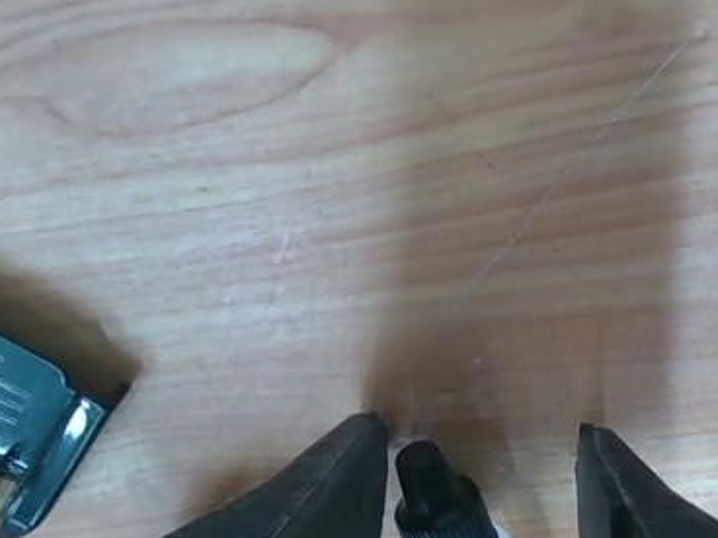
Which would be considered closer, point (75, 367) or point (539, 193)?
point (539, 193)

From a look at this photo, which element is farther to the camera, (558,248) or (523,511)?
(523,511)

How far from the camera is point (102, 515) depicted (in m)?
0.170

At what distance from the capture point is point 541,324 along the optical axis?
137mm

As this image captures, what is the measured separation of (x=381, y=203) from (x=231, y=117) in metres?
0.025

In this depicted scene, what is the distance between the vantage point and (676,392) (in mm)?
139

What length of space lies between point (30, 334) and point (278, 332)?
43mm

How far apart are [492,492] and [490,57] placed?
79 mm

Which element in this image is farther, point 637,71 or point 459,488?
point 459,488

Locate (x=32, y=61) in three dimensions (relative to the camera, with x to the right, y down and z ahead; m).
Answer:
(-0.046, -0.030, 0.133)

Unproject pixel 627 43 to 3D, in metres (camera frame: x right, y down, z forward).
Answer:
(0.038, -0.032, 0.117)

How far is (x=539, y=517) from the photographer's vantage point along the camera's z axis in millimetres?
155

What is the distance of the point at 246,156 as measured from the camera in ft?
0.440

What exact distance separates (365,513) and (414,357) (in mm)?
29

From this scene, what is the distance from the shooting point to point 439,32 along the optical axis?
12.1 centimetres

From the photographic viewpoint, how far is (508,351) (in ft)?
0.461

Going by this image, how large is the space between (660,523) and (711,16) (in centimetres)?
7.1

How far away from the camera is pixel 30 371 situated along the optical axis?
0.477ft

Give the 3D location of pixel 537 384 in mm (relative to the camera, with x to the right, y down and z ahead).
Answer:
(31, 20, 142)

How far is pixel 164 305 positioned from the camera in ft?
0.483
